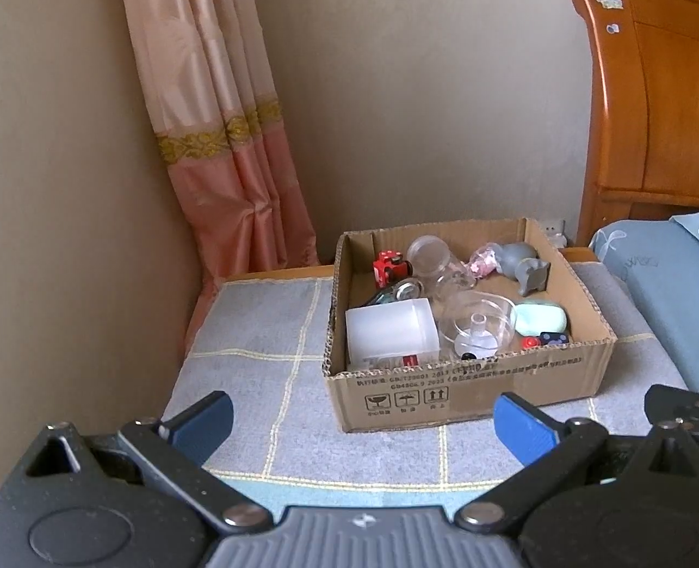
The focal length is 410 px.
depth of the pink curtain at (227, 125): 63cm
the point at (38, 281) to the red toy car at (389, 266) dist: 46cm
the grey cloth-covered bedside table at (260, 348) range from camera: 46cm
the point at (233, 125) depth from viewpoint: 64cm
the red toy car at (389, 266) vs the mint case at (540, 318) nearer camera: The mint case
sensor-to-white frosted container at (390, 329) distance: 37cm
distant one of the point at (279, 121), the cardboard box at (469, 389): The point at (279, 121)
estimated 3D distance, the pink curtain at (227, 125) to the grey cloth-covered bedside table at (260, 348): 40cm
